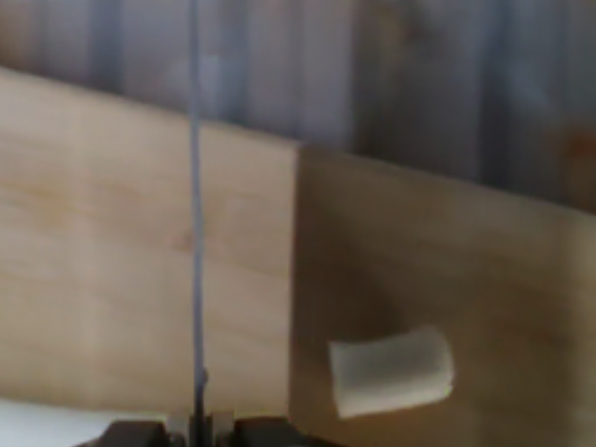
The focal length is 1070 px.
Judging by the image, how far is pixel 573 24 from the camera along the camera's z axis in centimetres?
32.4

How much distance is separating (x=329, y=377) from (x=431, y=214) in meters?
0.06

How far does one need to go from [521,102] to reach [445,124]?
0.077ft

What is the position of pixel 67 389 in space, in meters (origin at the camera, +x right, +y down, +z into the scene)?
(-0.066, 0.048, 0.308)

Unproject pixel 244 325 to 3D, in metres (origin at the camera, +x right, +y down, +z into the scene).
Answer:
(-0.015, 0.029, 0.308)

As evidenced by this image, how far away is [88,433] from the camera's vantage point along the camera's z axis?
29.8 cm

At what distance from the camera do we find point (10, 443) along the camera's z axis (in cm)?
29.7

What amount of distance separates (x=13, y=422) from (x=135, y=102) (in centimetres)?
9.6

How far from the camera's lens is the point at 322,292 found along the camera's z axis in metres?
0.31

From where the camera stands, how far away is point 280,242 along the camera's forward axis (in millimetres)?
307

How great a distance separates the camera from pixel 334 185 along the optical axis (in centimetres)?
30.8

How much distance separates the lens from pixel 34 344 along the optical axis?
30.7cm

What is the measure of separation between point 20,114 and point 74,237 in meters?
0.04

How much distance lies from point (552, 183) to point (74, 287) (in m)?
0.14

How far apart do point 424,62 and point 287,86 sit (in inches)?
1.65

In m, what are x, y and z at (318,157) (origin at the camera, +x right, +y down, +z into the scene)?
(0.006, -0.019, 0.308)

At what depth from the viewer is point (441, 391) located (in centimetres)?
30.6

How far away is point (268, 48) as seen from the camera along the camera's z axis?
32.2 centimetres
